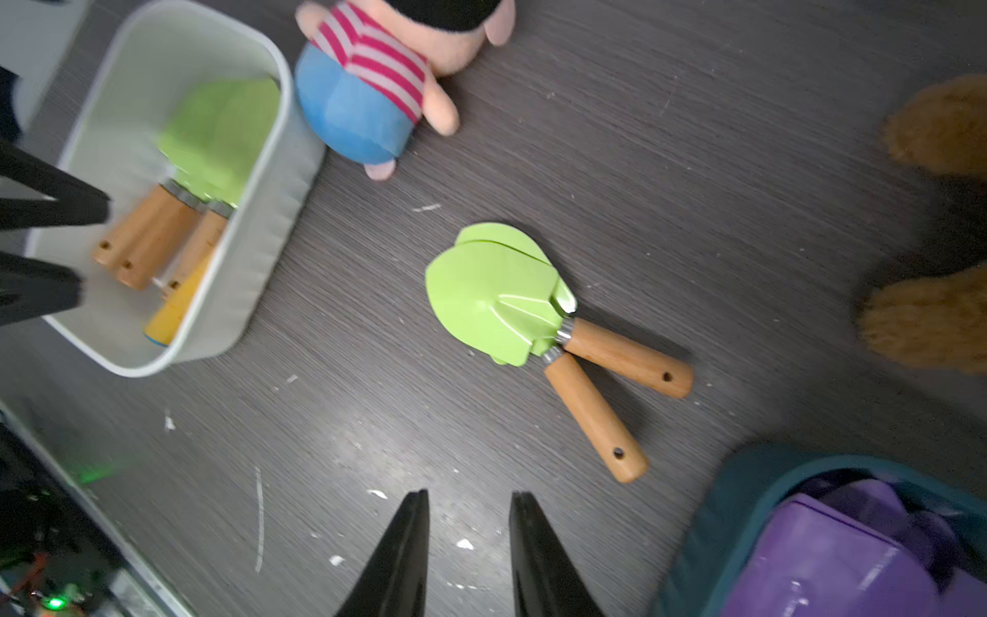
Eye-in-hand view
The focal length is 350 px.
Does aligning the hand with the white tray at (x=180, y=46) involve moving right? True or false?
false
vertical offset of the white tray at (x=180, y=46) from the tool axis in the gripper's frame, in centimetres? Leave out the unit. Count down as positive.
-14.1
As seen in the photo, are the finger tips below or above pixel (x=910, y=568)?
above
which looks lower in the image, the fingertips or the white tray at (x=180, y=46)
the fingertips
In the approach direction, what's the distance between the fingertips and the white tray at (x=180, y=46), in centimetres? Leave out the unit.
26.8
